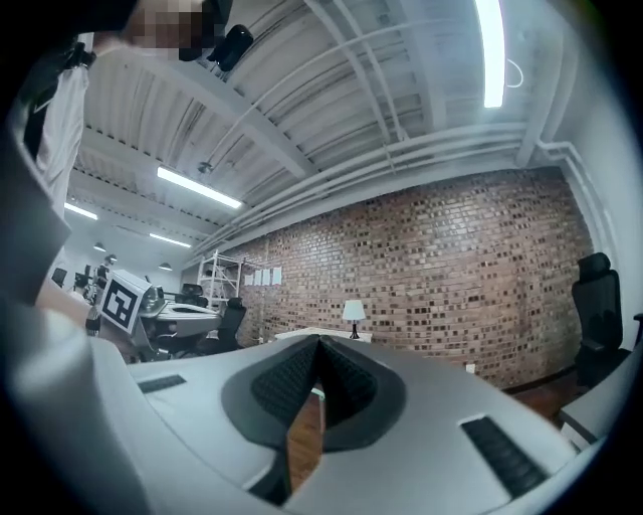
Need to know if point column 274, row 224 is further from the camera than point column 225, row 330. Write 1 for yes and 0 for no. 1
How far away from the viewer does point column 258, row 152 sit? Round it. 1.6 m
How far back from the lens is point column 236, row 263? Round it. 3.0 m
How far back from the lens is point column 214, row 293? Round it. 2.8 m
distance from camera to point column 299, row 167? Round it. 1.6 m
